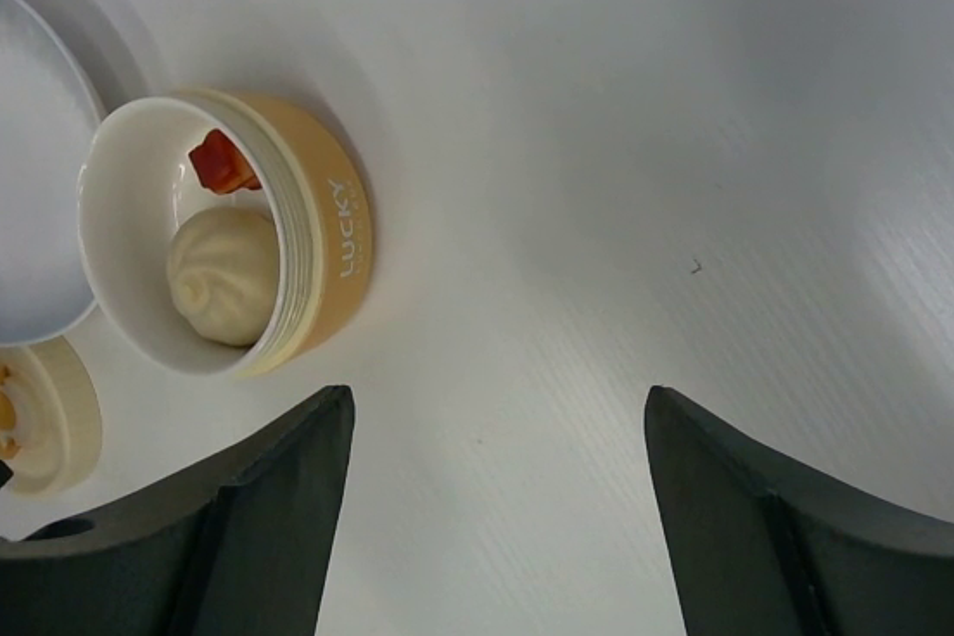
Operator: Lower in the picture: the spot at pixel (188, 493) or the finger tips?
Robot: the spot at pixel (188, 493)
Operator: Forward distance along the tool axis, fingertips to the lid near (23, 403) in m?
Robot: 0.129 m
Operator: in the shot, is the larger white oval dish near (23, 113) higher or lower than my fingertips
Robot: higher
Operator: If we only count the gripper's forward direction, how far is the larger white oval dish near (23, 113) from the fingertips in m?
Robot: 0.223 m
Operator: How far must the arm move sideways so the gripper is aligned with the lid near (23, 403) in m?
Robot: left by 0.274 m
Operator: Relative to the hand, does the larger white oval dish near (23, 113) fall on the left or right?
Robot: left
